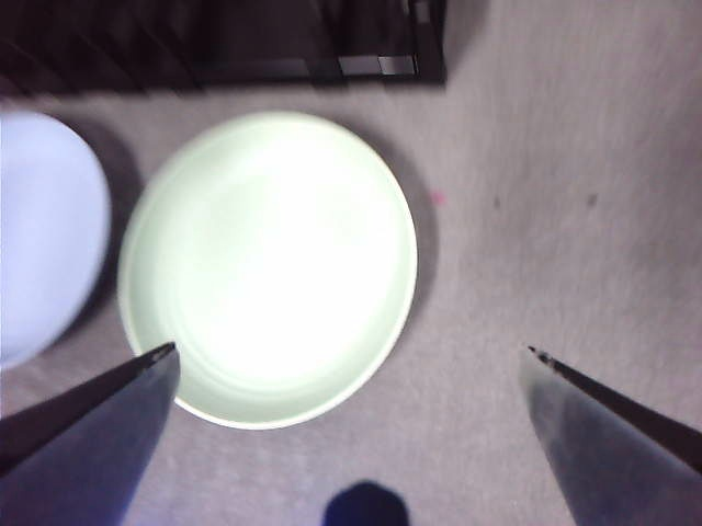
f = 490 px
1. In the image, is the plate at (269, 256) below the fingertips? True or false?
False.
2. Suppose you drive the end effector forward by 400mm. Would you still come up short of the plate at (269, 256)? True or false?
False.
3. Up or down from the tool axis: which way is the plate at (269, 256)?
Move down.
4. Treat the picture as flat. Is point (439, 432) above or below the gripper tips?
In the picture, point (439, 432) is below the gripper tips.
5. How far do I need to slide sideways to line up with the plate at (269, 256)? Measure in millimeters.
Best guess: 62mm left.
